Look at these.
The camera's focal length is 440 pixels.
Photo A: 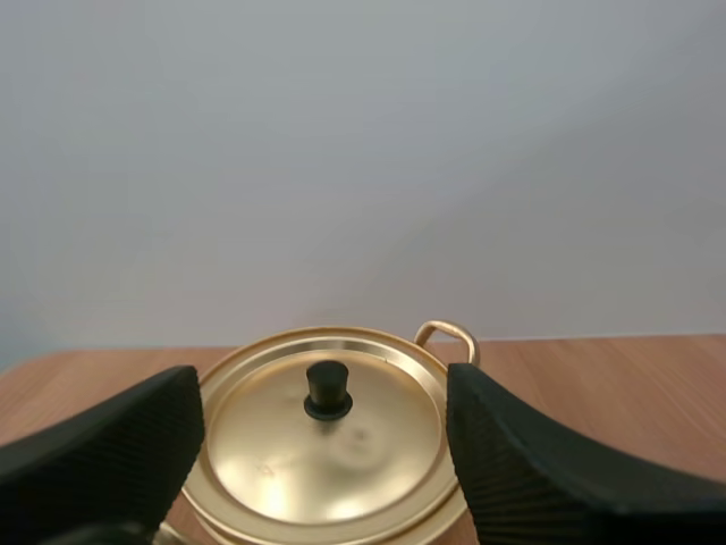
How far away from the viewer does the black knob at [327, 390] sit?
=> 23.4 centimeters
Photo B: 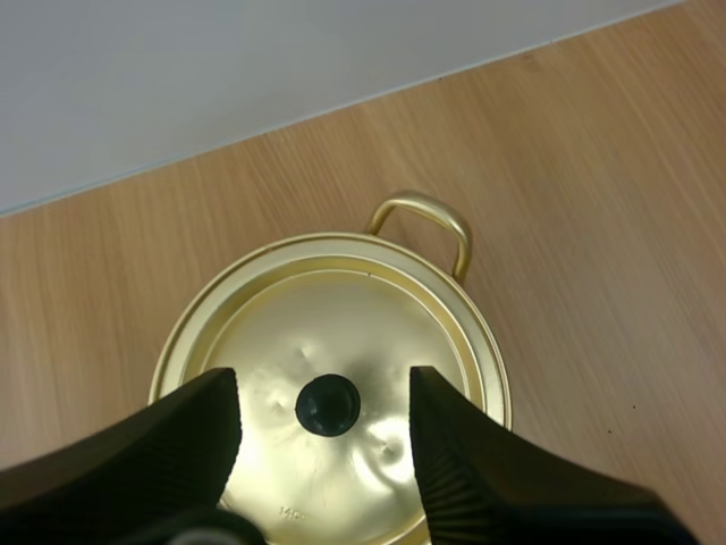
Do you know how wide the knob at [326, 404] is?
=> 2.7 centimeters
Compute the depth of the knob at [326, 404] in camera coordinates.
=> 18.4 centimeters
